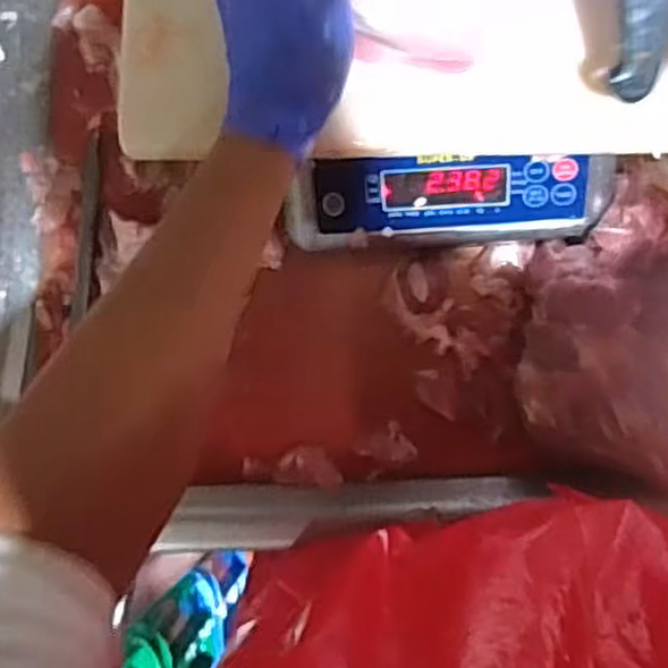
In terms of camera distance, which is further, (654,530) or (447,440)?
(447,440)

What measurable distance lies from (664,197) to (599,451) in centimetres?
16.9

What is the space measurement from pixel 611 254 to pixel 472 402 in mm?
141

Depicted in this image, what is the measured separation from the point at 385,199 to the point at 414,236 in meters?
0.037

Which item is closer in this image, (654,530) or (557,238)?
(654,530)

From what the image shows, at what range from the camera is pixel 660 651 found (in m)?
0.299

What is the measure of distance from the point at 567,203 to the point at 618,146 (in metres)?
0.087

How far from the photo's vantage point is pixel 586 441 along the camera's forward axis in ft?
1.762

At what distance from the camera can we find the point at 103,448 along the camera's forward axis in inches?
14.08

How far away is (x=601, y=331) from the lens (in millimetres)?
523

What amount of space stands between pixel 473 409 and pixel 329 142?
0.227 meters

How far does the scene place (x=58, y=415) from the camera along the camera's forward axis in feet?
1.153

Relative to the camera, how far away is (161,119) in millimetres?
472

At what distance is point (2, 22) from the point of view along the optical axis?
60.4 centimetres

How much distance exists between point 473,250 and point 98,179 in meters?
0.281

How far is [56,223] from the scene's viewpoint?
61.3 centimetres

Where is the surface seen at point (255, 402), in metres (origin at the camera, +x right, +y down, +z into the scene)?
(-0.054, 0.045, 0.607)

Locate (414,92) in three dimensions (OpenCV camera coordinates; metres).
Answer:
(0.046, -0.137, 0.455)

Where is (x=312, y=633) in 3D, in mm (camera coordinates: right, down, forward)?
(-7, 110, 335)

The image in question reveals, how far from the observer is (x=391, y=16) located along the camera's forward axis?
0.403 m

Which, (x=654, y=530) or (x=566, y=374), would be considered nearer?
(x=654, y=530)
